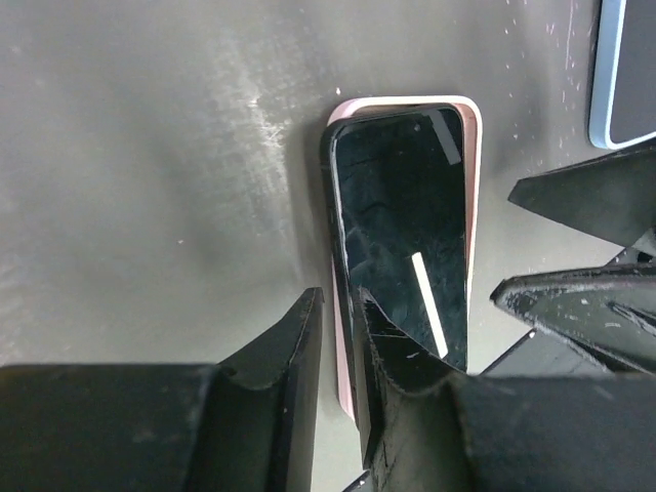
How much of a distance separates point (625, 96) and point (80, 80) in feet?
0.913

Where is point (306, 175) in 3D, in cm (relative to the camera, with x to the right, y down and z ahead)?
(-1.0, -2.8, 15.8)

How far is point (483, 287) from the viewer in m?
0.232

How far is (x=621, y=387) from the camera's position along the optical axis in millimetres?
33

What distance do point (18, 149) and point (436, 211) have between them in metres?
0.151

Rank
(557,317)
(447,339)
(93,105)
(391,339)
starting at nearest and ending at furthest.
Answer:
1. (391,339)
2. (93,105)
3. (557,317)
4. (447,339)

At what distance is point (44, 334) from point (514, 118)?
0.226m

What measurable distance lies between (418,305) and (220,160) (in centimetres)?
10.8

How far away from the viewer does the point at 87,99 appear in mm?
117

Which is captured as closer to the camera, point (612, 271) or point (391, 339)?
point (391, 339)

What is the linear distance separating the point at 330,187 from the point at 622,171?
0.443 feet

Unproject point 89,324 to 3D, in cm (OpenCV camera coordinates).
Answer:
(-8.1, 2.6, 13.3)

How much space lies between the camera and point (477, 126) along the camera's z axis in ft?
0.615

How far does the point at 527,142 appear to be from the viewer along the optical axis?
219 millimetres

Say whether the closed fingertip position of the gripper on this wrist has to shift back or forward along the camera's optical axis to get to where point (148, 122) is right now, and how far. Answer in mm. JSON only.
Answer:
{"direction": "back", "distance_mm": 23}

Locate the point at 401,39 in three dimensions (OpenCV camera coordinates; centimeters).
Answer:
(2.8, -8.5, 16.3)

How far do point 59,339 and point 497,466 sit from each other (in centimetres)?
14.3

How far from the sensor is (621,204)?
0.186 metres

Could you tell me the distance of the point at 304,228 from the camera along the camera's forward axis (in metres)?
0.164

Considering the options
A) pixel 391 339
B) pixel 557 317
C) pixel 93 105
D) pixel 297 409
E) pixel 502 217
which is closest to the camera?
pixel 297 409

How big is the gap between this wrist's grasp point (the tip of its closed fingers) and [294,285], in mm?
26

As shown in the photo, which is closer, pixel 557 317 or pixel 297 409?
pixel 297 409

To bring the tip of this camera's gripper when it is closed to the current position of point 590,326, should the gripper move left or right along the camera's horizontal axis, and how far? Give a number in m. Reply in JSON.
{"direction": "right", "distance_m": 0.087}

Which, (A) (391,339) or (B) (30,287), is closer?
(A) (391,339)

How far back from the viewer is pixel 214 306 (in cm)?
15.3

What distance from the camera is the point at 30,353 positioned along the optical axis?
126 mm

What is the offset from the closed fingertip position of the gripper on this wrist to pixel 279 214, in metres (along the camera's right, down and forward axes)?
(-0.022, -0.032, 0.008)
